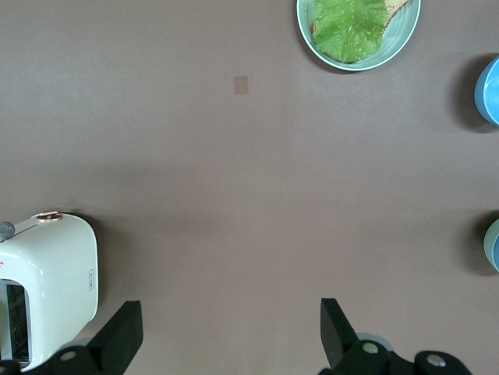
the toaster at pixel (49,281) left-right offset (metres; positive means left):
0.30
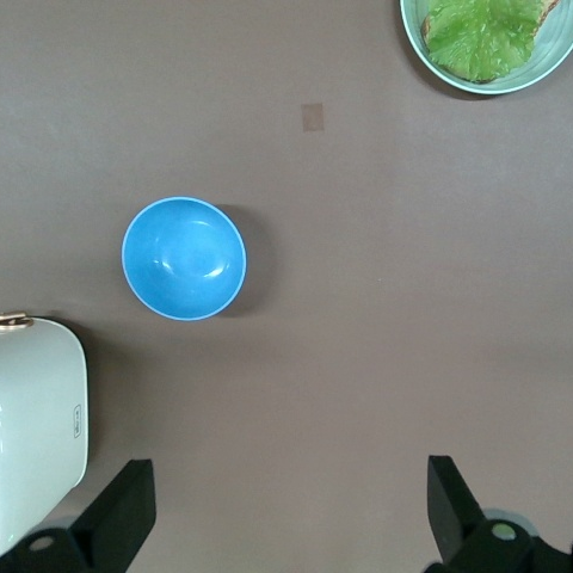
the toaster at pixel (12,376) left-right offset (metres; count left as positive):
0.29
